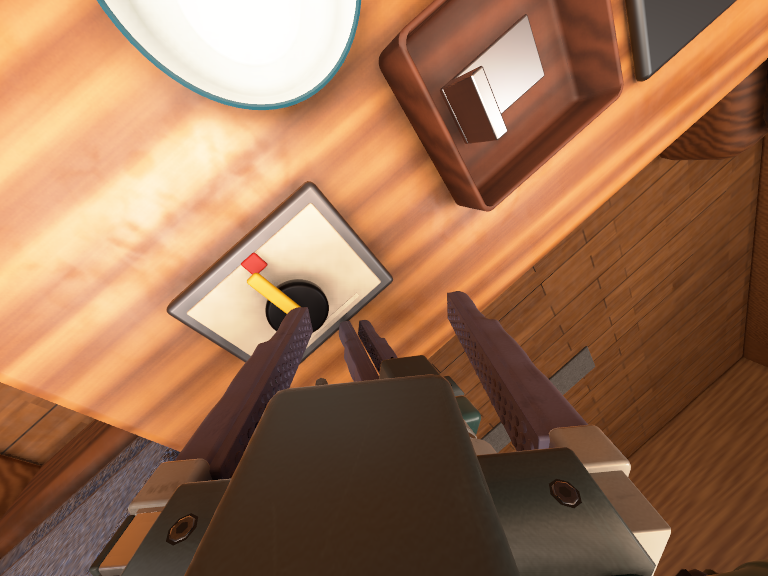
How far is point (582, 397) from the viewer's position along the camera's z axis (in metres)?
2.025

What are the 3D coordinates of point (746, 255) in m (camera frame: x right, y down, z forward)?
(2.607, -0.234, 2.036)

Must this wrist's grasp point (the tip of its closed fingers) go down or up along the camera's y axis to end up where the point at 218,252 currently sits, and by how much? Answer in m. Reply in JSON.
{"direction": "up", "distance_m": 0.046}

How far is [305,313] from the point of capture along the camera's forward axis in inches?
6.27

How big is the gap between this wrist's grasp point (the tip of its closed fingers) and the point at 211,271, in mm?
163

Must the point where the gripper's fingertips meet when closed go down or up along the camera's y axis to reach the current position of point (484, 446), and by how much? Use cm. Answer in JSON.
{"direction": "down", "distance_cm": 6.2}

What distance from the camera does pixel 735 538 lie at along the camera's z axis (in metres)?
2.120

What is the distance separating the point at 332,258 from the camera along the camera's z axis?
0.266 meters

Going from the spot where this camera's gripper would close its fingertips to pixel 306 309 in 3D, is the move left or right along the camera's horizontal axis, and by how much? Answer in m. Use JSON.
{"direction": "left", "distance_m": 0.041}

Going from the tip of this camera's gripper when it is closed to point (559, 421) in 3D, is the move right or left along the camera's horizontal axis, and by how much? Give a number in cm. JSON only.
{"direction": "right", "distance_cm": 4.9}

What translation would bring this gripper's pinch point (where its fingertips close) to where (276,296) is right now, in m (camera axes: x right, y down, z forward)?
(-0.083, -0.008, 0.060)

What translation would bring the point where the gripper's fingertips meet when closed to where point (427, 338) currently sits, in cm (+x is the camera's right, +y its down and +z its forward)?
(6.1, 5.3, 20.8)

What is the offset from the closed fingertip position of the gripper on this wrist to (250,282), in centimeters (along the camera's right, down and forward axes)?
(-9.9, -1.9, 4.9)

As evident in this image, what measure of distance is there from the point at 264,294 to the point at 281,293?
1.3 centimetres

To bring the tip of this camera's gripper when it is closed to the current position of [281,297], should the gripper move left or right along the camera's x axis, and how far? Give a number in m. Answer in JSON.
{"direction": "left", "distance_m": 0.080}

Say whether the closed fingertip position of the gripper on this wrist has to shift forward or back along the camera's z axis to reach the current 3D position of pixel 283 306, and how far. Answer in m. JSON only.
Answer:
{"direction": "forward", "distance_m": 0.065}

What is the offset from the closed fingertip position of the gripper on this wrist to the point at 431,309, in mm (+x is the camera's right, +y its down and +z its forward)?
(64, 13, 192)

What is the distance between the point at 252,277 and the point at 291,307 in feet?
0.127

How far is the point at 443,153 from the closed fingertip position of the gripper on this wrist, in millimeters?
170
